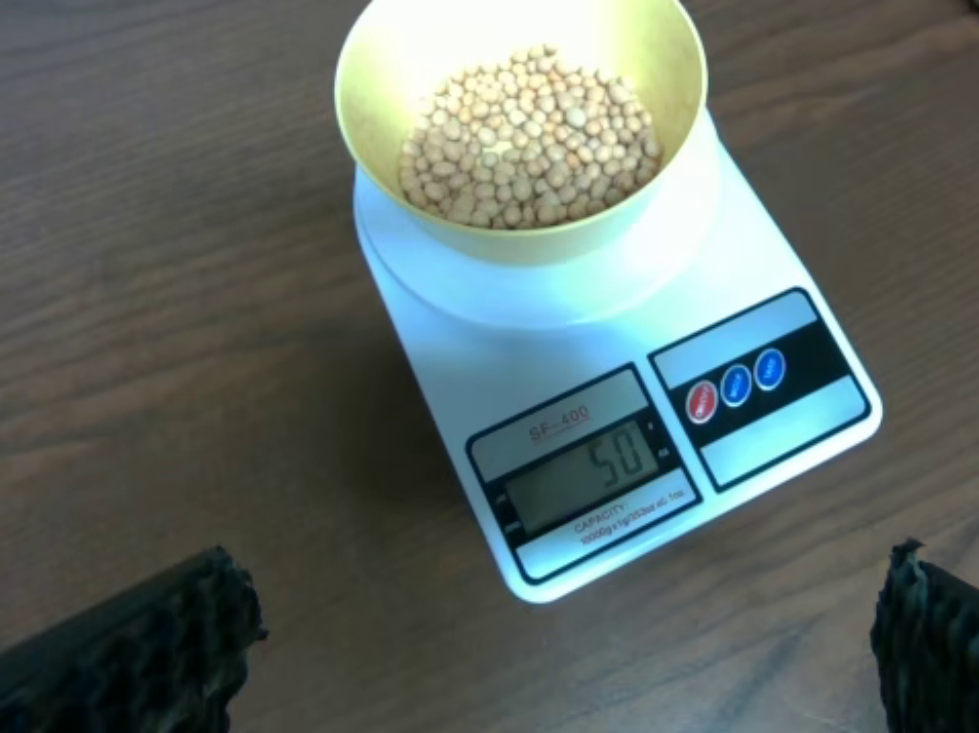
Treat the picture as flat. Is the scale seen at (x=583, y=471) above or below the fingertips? above
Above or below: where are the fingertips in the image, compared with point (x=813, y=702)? above
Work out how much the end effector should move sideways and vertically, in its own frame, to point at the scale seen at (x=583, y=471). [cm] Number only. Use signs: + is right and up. [0.5, -6.4]
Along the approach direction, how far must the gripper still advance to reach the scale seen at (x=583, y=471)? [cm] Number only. 12.2
